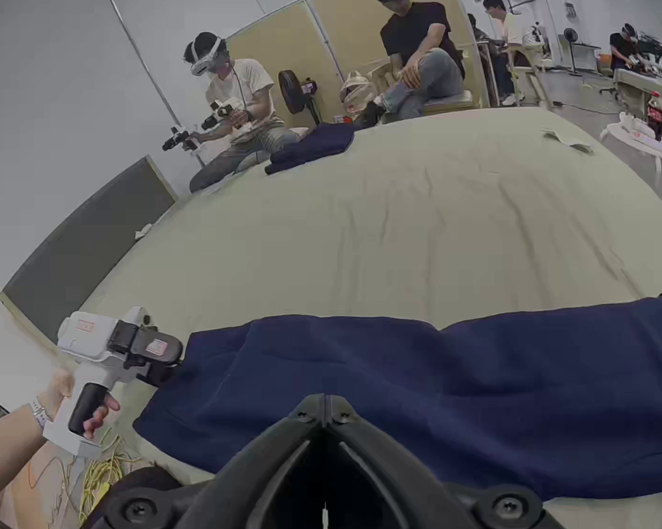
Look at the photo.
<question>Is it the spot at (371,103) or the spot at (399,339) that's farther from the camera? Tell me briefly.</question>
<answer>Probably the spot at (371,103).</answer>
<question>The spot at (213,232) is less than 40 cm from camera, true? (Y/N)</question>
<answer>N.</answer>
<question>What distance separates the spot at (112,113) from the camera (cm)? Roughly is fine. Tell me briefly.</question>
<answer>Roughly 113 cm from the viewpoint.</answer>
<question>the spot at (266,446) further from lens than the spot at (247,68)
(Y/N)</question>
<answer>N.</answer>
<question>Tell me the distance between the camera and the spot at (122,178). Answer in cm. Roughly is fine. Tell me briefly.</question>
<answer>Roughly 120 cm from the viewpoint.</answer>
